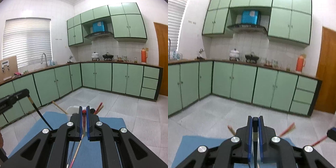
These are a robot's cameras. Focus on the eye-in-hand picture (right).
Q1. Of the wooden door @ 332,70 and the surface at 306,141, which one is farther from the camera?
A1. The wooden door @ 332,70, by depth.

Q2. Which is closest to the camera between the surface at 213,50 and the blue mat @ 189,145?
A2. Going with the blue mat @ 189,145.

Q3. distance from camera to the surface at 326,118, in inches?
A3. Its depth is about 72.3 in.

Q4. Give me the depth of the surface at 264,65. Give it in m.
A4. Its depth is about 1.894 m.

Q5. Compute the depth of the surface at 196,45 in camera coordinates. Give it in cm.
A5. Close to 207.9 cm.

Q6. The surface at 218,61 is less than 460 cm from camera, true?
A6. Yes

